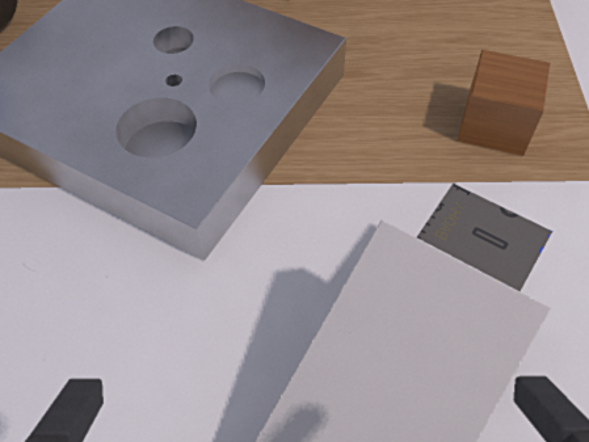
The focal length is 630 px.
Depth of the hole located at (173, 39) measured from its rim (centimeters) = 1.7
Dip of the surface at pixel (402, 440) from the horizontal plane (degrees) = 26
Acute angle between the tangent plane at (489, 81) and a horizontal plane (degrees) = 0
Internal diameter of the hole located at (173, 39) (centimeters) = 2.5
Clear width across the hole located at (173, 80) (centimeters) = 1.0
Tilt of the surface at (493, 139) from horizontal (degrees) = 90
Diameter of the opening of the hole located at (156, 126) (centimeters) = 4.4
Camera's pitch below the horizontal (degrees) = 56
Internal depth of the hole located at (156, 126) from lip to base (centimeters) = 1.9
